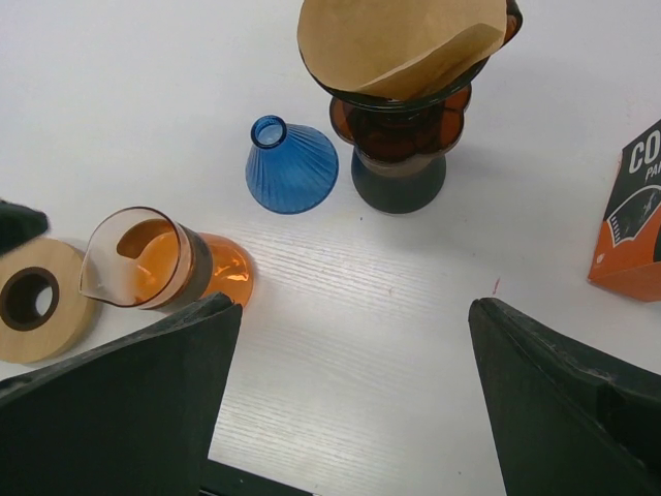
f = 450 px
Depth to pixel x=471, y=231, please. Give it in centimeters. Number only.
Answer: 40.8
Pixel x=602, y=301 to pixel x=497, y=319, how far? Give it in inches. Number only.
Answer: 12.7
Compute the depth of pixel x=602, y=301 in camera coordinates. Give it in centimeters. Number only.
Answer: 37.4
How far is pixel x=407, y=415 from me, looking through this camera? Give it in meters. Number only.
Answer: 0.383
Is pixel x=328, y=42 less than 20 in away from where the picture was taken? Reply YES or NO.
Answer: YES
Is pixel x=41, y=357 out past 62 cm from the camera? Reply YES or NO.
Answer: NO
